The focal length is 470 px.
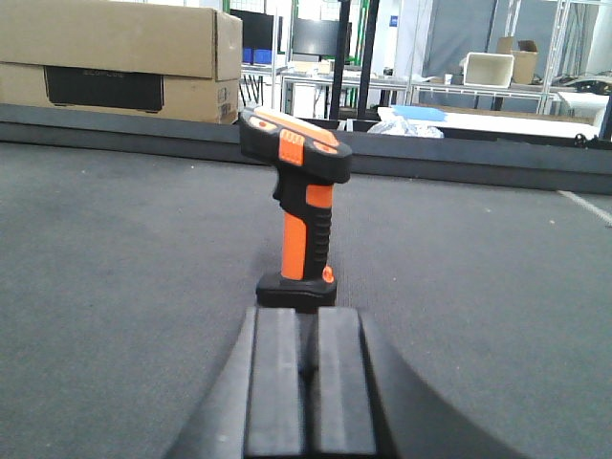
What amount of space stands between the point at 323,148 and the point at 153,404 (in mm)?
233

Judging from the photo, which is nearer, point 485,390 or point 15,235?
point 485,390

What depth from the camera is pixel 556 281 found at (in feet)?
1.80

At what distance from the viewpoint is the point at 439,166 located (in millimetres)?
956

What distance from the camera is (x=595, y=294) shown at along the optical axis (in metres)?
0.52

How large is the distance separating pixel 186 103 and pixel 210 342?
2.354 ft

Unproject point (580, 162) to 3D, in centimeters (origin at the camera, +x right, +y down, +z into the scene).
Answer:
(53.2, -10.3, 92.7)

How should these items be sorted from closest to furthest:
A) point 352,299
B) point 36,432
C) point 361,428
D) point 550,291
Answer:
point 361,428, point 36,432, point 352,299, point 550,291

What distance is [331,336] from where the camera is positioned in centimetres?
10.0

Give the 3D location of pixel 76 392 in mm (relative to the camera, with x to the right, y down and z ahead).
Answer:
(-161, 124, 334)

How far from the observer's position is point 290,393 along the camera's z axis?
85mm

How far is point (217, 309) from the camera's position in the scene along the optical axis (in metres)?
0.45

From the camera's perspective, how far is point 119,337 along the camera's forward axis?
39.7 cm

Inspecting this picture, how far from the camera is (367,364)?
92mm

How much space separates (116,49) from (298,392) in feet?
3.37

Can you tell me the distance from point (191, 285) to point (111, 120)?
0.63 metres

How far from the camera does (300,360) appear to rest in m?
0.09

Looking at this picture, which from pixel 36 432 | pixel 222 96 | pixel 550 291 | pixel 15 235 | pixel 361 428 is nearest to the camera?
pixel 361 428

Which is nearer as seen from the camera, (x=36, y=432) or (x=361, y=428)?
(x=361, y=428)

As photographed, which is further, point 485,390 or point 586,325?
point 586,325

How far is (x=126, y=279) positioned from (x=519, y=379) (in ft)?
1.24

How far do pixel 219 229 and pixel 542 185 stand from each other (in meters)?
0.67

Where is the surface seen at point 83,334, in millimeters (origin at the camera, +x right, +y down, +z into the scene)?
(-186, 100, 398)
